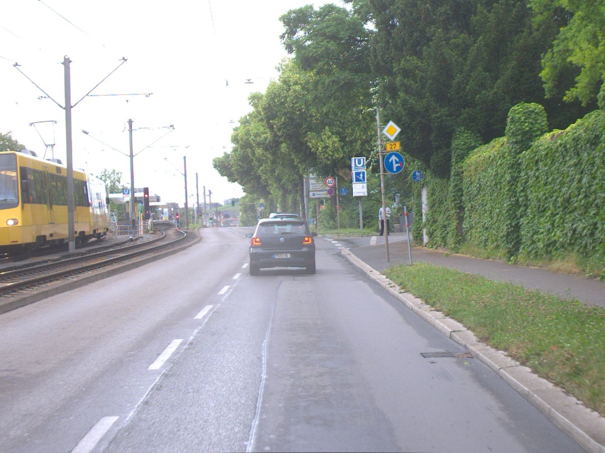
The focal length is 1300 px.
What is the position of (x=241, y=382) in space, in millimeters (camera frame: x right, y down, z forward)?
(-569, 1461, 12159)

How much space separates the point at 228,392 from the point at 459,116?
2798 centimetres

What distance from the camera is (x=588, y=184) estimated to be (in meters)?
24.0

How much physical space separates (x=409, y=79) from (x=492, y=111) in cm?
291

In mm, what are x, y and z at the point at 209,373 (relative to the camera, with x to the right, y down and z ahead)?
(-902, 1422, 12566)

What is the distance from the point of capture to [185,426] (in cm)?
957

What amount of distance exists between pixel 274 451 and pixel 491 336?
6.23 m

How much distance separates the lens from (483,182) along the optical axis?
35904mm

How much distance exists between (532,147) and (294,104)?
4716cm

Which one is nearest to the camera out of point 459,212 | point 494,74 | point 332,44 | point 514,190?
point 514,190

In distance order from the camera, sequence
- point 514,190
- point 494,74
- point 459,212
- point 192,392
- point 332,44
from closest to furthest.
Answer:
point 192,392 < point 514,190 < point 494,74 < point 459,212 < point 332,44

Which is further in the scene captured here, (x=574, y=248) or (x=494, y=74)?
(x=494, y=74)

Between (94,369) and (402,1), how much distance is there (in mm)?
30117

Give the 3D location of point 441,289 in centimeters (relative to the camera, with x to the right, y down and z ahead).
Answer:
(232, 105, 2165)

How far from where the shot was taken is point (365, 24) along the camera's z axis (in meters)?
50.1

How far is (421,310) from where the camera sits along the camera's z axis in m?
20.1

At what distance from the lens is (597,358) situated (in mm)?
10977

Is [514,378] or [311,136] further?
[311,136]

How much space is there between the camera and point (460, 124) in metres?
38.0

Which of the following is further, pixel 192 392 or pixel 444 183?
pixel 444 183

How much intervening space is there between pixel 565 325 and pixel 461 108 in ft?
84.5

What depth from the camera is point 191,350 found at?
14.8 metres

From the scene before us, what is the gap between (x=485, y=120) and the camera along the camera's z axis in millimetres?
37967
